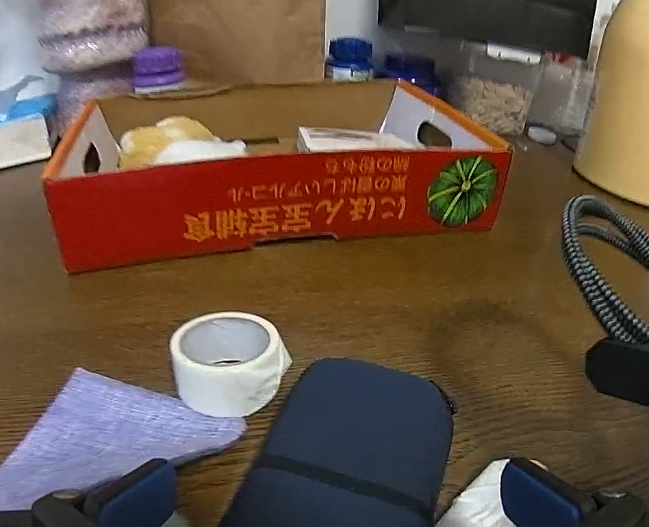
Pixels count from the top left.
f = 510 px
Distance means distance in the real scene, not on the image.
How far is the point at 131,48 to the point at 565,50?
517 millimetres
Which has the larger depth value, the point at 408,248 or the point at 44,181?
The point at 408,248
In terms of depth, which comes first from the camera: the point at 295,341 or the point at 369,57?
The point at 295,341
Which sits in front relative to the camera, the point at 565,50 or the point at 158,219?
The point at 158,219
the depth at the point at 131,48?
518 millimetres
